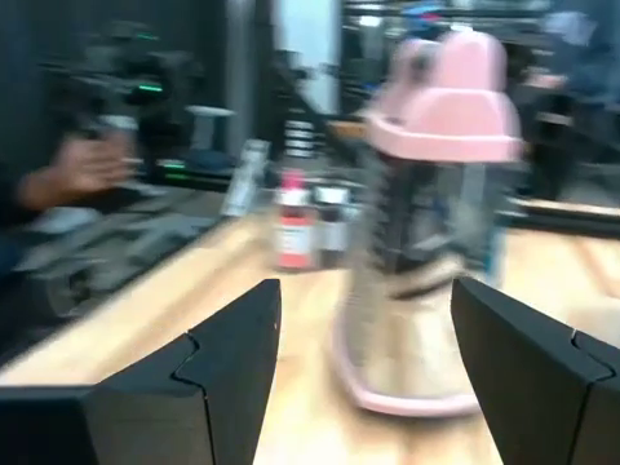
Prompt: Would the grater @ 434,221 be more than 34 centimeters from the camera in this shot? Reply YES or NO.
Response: NO

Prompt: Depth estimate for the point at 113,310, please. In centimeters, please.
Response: 43.6 centimeters

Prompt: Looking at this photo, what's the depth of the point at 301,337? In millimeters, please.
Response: 394 millimeters

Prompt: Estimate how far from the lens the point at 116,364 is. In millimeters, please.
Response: 359 millimeters

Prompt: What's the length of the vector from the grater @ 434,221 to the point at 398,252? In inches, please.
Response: 1.2 inches

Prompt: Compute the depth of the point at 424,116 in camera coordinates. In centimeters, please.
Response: 23.4 centimeters

